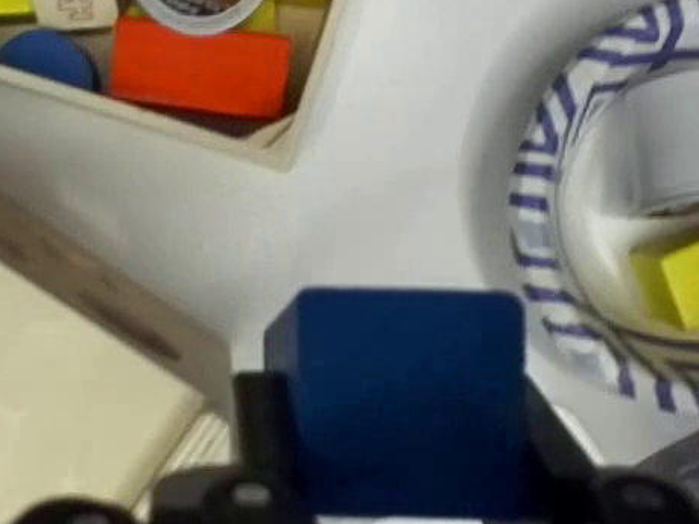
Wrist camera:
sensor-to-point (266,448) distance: 14 centimeters
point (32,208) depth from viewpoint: 42 centimeters
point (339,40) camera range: 43 centimeters
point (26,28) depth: 40 centimeters
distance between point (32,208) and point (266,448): 30 centimeters
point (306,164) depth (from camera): 43 centimeters
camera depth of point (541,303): 41 centimeters
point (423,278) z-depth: 44 centimeters
